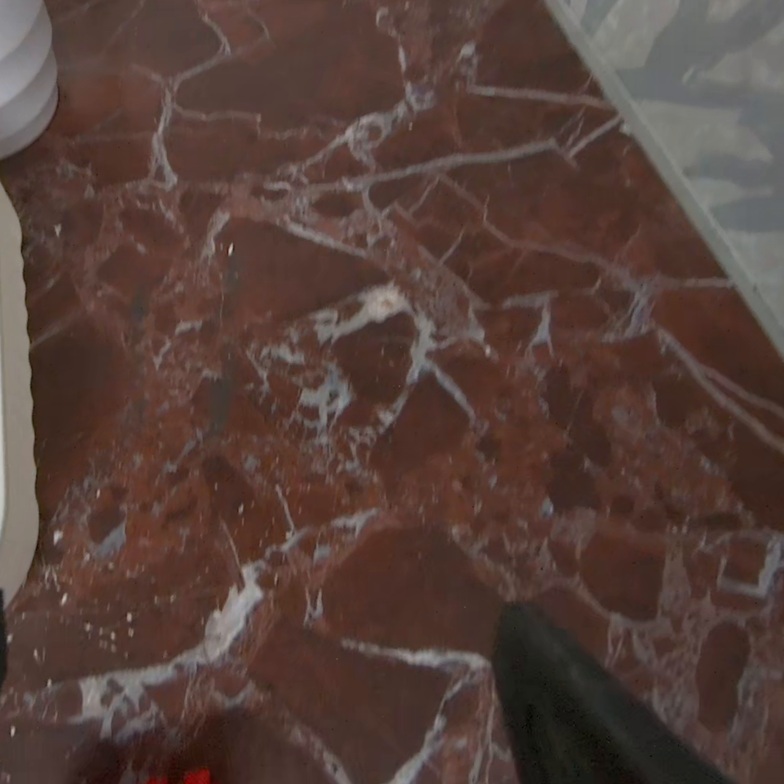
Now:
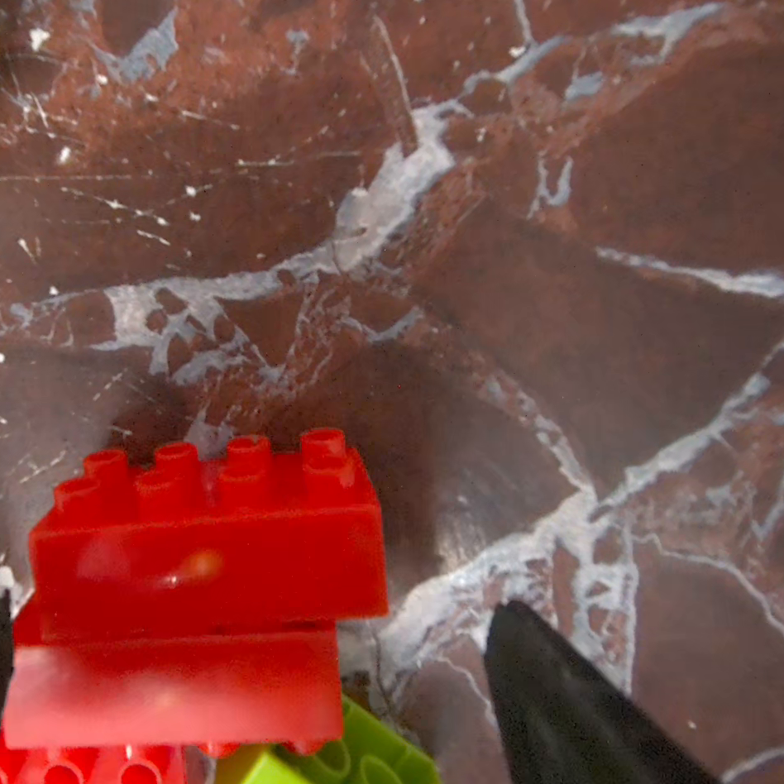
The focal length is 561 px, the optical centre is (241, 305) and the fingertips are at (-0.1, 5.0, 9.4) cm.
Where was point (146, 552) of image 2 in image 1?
out of view
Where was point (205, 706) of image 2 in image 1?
out of view
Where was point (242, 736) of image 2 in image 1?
out of view
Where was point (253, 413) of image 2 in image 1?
[160, 761]
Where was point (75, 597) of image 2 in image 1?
out of view
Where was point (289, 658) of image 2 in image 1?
out of view
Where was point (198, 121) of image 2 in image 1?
[134, 577]
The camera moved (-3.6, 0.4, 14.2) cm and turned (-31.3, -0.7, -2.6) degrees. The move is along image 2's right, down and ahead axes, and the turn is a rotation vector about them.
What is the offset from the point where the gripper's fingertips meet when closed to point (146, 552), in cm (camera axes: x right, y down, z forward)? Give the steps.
Same point in image 1: out of view, so can't triangulate
Estimated depth ≈ 10.0 cm
Right of the camera ≈ -1.7 cm
Down from the camera ≈ 4.1 cm
From the fingertips = (right, down, depth) − fingertips = (-1.7, 4.1, 10.0) − (-0.1, 5.0, 9.4) = (-1.6, -0.9, 0.6) cm
Would the fingertips close on that exact spot? maybe
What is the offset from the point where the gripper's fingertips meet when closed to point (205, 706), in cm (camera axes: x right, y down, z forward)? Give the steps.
Same point in image 1: out of view, so can't triangulate
Estimated depth ≈ 10.1 cm
Right of the camera ≈ -0.6 cm
Down from the camera ≈ 6.8 cm
From the fingertips = (right, down, depth) − fingertips = (-0.6, 6.8, 10.1) − (-0.1, 5.0, 9.4) = (-0.5, 1.8, 0.7) cm
Would the fingertips close on that exact spot? no
